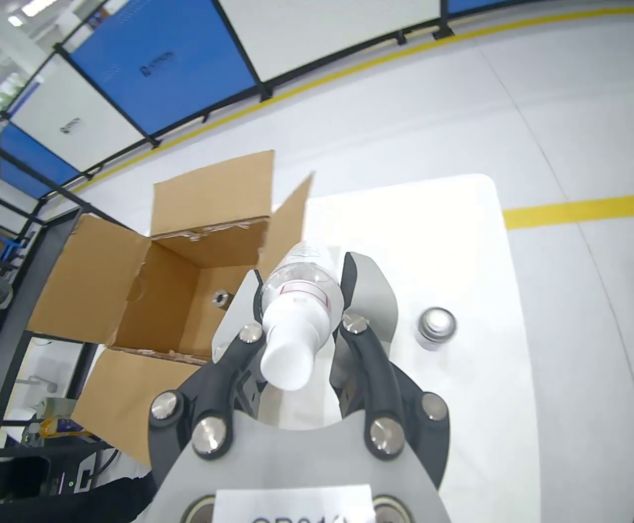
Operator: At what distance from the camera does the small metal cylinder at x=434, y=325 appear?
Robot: It's roughly 0.283 m from the lens.
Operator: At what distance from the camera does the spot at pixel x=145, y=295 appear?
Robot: It's roughly 0.485 m from the lens.
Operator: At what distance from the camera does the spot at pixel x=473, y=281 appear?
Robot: It's roughly 0.378 m from the lens.
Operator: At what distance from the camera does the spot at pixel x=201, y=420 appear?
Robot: It's roughly 0.061 m from the lens.
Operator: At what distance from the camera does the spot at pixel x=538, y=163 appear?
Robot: It's roughly 1.032 m from the lens.
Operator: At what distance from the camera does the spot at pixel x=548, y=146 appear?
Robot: It's roughly 1.052 m from the lens.
